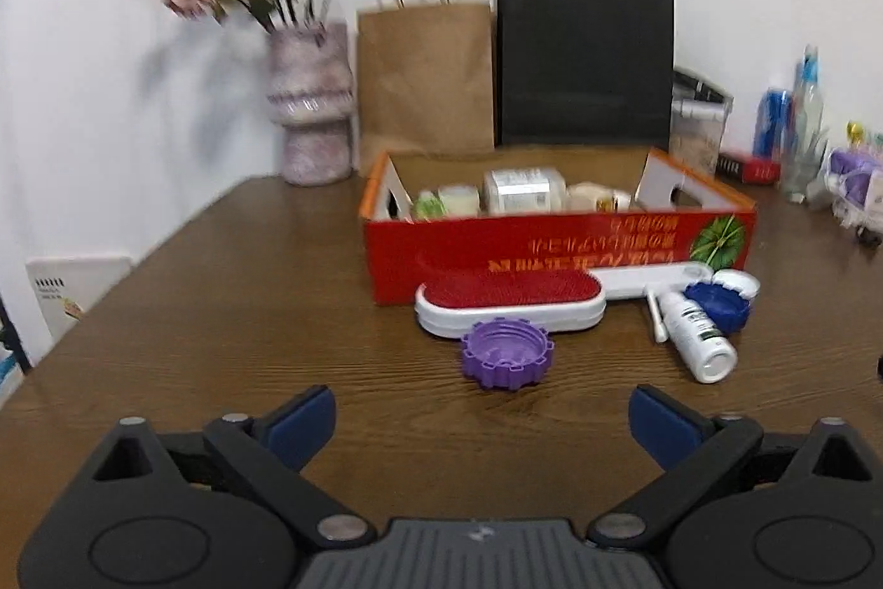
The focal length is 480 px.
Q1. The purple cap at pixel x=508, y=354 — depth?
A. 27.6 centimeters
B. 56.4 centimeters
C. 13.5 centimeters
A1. A

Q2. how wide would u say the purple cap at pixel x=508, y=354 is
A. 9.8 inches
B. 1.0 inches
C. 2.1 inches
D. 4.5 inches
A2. C

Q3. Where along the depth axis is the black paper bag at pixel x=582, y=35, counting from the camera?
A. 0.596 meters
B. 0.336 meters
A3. A

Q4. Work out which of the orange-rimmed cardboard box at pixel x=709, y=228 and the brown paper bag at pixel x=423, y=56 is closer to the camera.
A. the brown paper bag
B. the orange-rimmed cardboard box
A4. B

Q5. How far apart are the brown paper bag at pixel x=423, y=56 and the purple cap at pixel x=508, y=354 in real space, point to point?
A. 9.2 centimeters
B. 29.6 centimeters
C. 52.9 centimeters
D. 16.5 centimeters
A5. C

